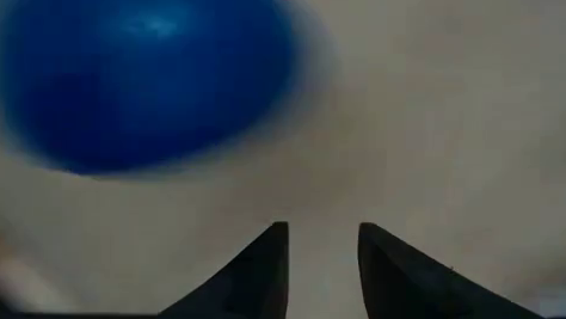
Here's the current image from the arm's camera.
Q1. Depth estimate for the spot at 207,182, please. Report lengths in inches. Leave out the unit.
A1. 12.0

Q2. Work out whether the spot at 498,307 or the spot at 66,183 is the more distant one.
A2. spot at 66,183

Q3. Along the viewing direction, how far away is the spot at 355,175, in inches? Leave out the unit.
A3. 12.1

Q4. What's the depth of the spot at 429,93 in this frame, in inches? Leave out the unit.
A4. 11.9

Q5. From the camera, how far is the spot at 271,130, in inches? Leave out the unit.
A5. 11.9

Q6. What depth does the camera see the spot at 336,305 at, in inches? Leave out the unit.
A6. 12.5

